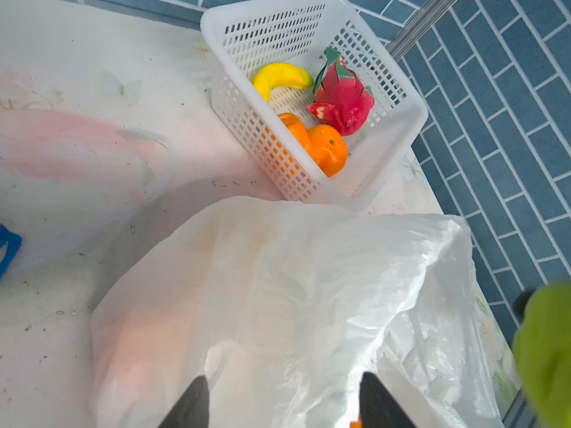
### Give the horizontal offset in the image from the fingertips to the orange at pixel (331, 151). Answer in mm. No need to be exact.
Roughly 66 millimetres to the right.

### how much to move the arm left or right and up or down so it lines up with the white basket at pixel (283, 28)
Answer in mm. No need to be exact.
2 millimetres to the left and 133 millimetres up to line up with the white basket at pixel (283, 28).

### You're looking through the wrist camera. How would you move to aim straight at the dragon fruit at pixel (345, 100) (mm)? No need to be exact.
You'd go 92 millimetres to the right and 43 millimetres up.

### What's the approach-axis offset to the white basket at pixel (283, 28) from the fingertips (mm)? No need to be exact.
The white basket at pixel (283, 28) is 427 millimetres ahead.

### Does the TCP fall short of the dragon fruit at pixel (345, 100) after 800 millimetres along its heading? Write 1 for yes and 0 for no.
0

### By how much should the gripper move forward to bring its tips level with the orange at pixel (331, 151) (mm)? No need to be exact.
335 millimetres.

